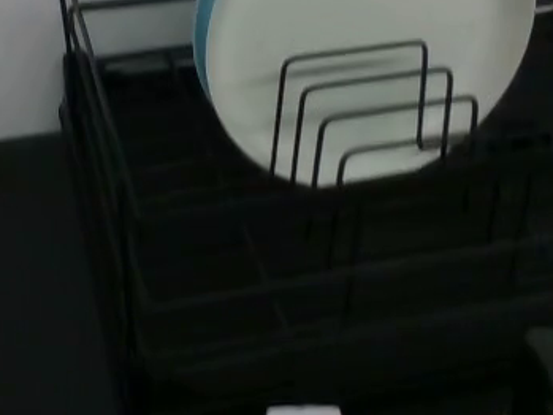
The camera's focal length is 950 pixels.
Depth reading at the spot at pixel (76, 159)? Answer in a sentence. In this image, the depth of the spot at pixel (76, 159) is roughly 63.6 cm.
What is the Euclidean distance between the spot at pixel (406, 24) and the spot at pixel (206, 43)? Answer in a sentence. The actual distance between the spot at pixel (406, 24) and the spot at pixel (206, 43) is close to 12.9 cm.
Find the depth of the spot at pixel (450, 97). Answer in a sentence. The distance between the camera and the spot at pixel (450, 97) comes out to 59.3 cm.
How much is the distance from the spot at pixel (76, 159) to the spot at pixel (338, 374)? Answer in a sentence. The straight-line distance between the spot at pixel (76, 159) and the spot at pixel (338, 374) is 25.2 cm.
How much distance separates the camera from the spot at pixel (338, 374)? Answer in a sentence. The distance between the camera and the spot at pixel (338, 374) comes out to 48.3 cm.
Find the distance between the spot at pixel (206, 43) and the camera. Answer in a sentence. In camera coordinates, the spot at pixel (206, 43) has a depth of 53.3 cm.
